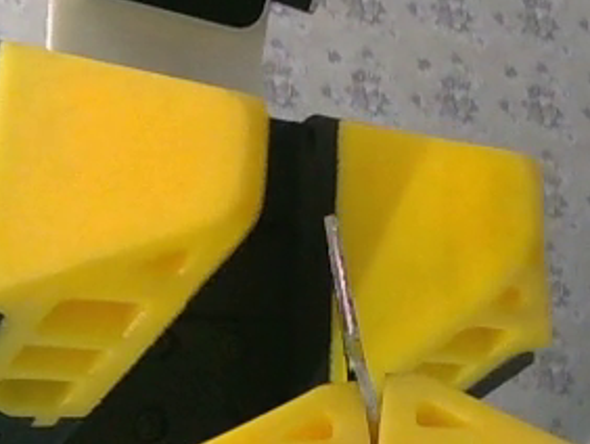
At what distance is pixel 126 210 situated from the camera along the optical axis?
93 millimetres

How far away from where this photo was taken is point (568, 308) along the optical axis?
78.0cm

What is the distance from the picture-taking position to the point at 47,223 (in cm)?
9.5

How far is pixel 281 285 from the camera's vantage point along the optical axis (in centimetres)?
15.2

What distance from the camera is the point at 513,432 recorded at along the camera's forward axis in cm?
7.9

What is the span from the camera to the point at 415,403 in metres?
0.087

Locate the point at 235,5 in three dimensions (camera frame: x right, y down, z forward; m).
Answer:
(-0.012, -0.044, 0.164)

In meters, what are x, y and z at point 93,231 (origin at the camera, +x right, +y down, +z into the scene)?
(-0.022, 0.001, 0.094)

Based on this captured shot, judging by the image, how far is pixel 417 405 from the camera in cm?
8.7

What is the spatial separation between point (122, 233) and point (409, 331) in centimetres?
4.8

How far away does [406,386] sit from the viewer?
0.298 feet

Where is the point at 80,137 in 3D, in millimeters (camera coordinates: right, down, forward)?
(-24, -10, 94)

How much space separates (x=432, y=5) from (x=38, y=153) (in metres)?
0.700

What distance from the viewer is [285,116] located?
75.0 centimetres
